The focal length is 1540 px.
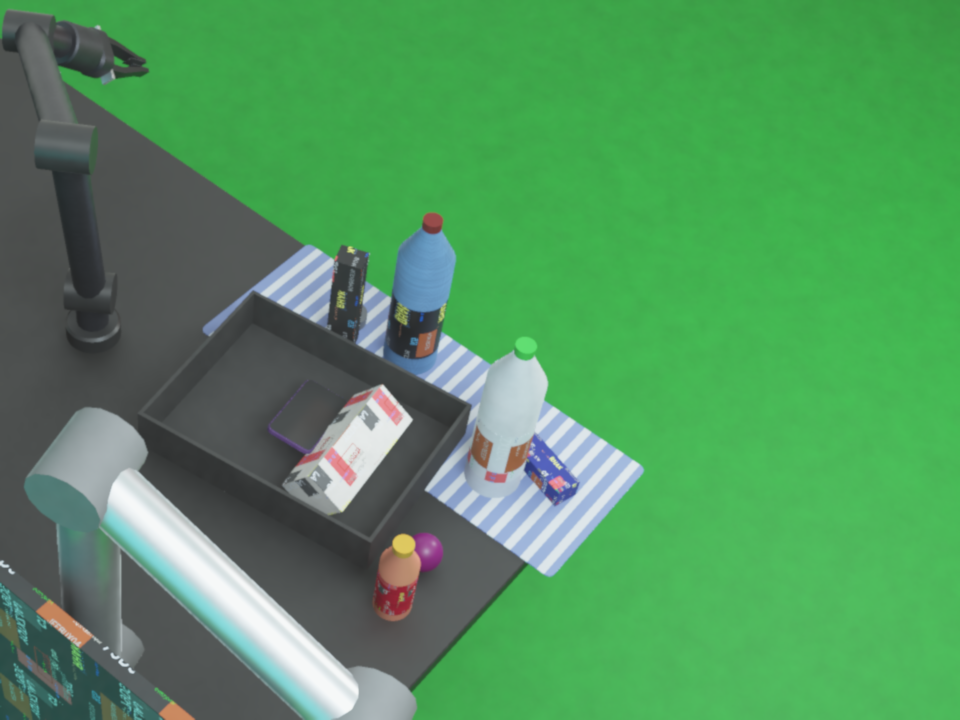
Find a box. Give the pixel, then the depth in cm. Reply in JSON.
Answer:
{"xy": [348, 451], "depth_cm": 224.2}

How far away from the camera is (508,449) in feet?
7.360

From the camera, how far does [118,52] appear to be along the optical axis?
2.597 meters

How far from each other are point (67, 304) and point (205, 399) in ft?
0.826

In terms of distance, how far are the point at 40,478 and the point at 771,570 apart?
1.987m

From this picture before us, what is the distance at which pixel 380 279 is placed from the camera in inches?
140.86

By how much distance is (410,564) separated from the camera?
2.093 metres

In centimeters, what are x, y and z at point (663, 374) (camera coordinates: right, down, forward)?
(42.0, 3.3, 351.9)

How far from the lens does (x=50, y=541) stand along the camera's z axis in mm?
2182

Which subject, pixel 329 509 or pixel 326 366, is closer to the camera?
pixel 329 509

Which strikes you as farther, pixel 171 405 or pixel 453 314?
pixel 453 314

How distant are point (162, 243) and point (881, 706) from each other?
1662 mm

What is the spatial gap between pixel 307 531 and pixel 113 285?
0.487 m

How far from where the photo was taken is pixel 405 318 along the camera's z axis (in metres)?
2.369

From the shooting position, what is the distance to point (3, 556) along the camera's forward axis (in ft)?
7.074

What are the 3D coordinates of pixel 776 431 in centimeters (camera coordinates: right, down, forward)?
(66.7, 16.1, 346.0)

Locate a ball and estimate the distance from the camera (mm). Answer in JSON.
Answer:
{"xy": [428, 551], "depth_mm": 2201}

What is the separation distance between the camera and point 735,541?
325.0 centimetres

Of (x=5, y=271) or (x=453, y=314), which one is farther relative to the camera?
(x=453, y=314)
